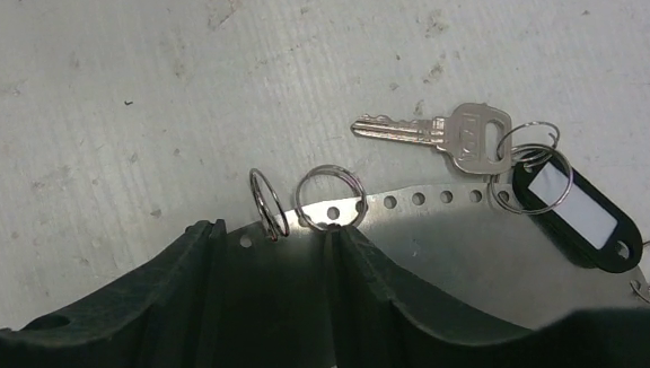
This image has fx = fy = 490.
camera depth of pixel <560, 185> (centimetres) = 17
pixel <598, 156> camera distance (centimetres) = 18
pixel <493, 57> depth from viewpoint (centimetres) = 17
range to pixel <510, 290> (centimetres) = 17
